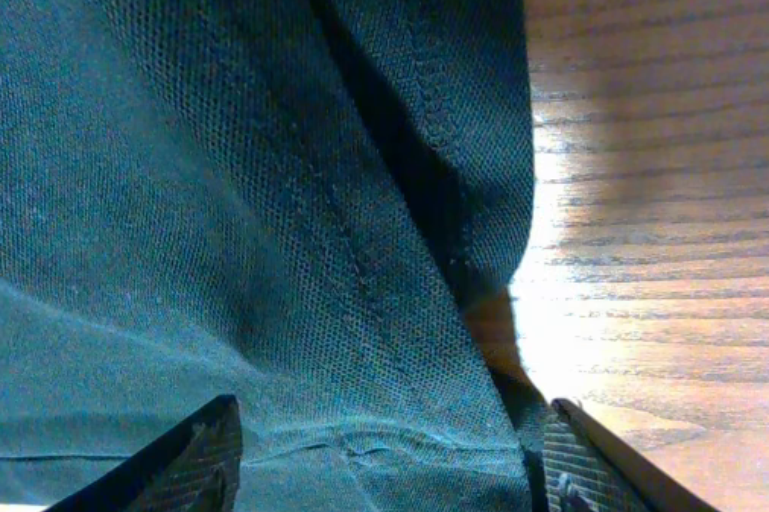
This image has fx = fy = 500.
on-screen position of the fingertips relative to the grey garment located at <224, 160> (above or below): below
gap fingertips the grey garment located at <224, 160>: 6.1 cm
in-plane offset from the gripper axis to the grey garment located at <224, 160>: left: 3.0 cm, up: 5.0 cm
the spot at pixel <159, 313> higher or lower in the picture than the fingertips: higher
